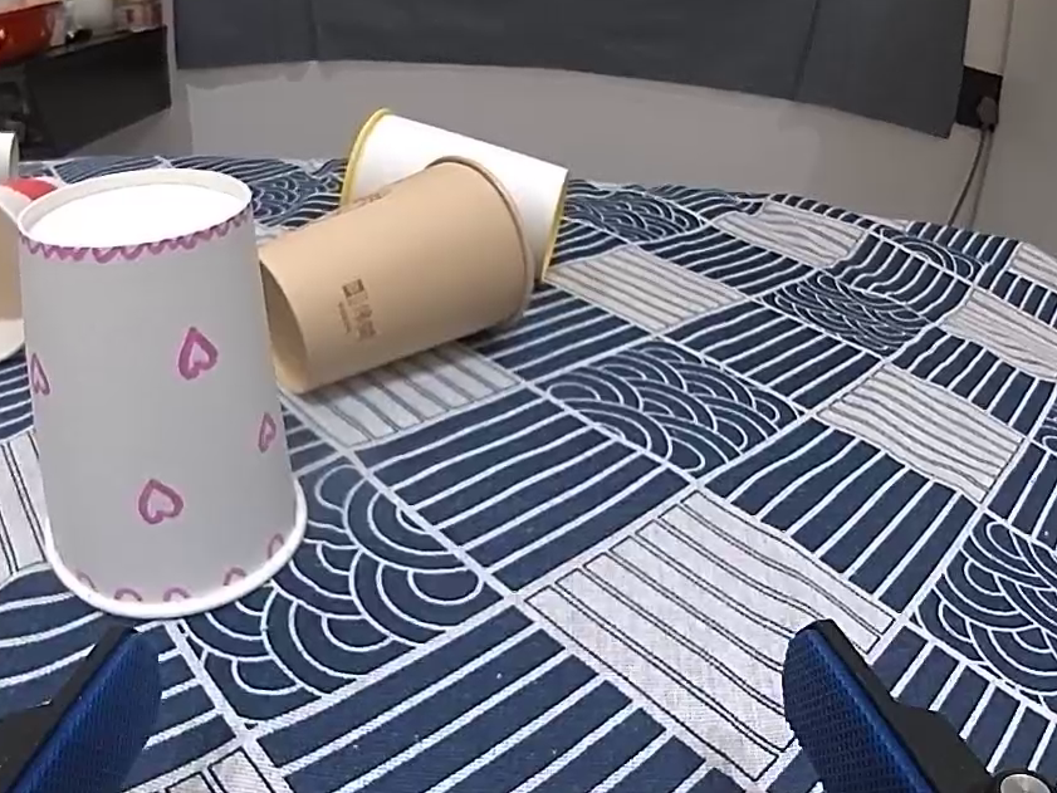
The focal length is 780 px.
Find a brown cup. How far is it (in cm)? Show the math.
Position in the image: (425, 262)
Endpoints: (362, 198), (417, 352)
Apparent size = √((417 − 362)² + (352 − 198)²) = 164 px
Real size ≈ 5.6 cm
Depth = focal length × real size / apparent size = 780 × 5.6 / 164 = 26.6 cm
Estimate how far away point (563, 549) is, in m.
0.20
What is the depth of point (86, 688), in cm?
8.4
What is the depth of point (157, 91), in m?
1.05
